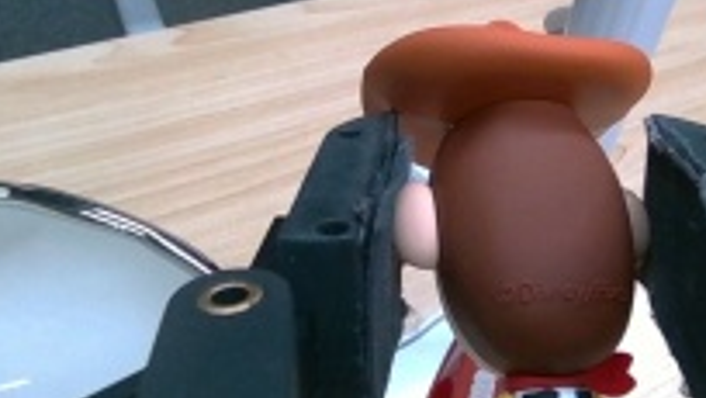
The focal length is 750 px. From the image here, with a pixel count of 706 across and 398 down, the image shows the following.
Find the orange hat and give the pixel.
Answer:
[503, 77]

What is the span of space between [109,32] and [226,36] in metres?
1.167

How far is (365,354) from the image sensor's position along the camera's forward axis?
77 mm

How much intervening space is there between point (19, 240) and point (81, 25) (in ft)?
4.567

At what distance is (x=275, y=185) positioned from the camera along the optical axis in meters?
0.339

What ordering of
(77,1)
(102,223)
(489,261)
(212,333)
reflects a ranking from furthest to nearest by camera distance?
(77,1)
(102,223)
(489,261)
(212,333)

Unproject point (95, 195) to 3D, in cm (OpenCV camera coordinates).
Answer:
(-10.6, -0.2, 33.1)

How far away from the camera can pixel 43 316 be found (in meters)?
0.219

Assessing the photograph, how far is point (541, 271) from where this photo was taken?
85 millimetres

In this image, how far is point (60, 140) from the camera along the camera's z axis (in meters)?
0.351

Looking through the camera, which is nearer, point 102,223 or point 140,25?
point 102,223

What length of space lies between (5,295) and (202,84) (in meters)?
0.183

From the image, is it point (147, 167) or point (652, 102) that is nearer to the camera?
point (147, 167)

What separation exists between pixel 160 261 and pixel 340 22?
0.806 feet

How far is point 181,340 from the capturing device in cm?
6.6

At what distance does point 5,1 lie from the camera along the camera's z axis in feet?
5.013

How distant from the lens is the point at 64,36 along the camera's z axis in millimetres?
1464

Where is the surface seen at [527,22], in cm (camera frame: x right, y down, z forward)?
(10.3, -10.4, 43.0)
